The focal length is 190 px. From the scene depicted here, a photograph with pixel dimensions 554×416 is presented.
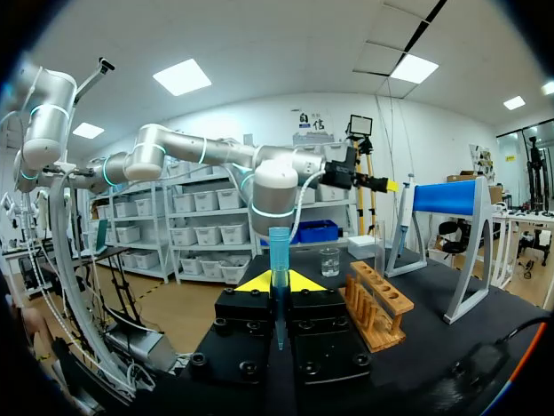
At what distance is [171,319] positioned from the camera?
1.349m

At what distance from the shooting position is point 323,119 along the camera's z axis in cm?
247.8

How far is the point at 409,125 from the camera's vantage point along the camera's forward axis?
7.742 ft

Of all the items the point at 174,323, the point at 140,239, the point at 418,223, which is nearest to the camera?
the point at 418,223

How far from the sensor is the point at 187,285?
7.062ft

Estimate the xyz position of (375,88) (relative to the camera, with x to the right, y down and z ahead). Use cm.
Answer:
(153.9, -186.4, 218.9)

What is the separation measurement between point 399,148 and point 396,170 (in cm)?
38.3

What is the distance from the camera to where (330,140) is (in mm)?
2474

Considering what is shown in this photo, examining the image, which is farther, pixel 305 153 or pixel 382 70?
pixel 382 70

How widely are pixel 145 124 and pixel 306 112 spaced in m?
2.923

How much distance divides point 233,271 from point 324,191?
132.2 cm

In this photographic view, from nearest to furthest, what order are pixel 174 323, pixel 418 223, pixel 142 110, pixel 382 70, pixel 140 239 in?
pixel 418 223
pixel 174 323
pixel 382 70
pixel 142 110
pixel 140 239

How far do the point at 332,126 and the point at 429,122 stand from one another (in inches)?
79.61

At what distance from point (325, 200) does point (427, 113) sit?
284.8 centimetres

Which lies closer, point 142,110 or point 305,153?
point 305,153

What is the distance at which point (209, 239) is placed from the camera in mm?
2131

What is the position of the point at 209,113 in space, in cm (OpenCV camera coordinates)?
(-111.1, -152.3, 262.3)

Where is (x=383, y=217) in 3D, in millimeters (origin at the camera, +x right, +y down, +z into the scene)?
(1554, 144, 2439)

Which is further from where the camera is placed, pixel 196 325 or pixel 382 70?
pixel 382 70

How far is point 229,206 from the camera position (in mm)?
2129

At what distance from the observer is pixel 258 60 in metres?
1.700

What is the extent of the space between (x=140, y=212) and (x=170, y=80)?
1853 mm

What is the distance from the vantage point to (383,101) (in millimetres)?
2382
